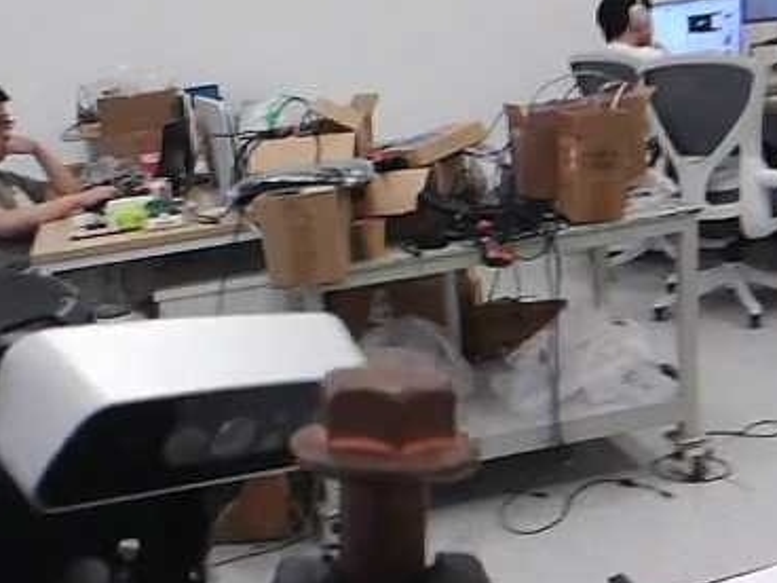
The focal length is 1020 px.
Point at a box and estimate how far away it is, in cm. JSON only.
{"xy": [305, 224], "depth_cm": 219.5}
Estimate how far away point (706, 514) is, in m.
2.458
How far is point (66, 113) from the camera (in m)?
3.873
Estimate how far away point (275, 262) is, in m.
2.250
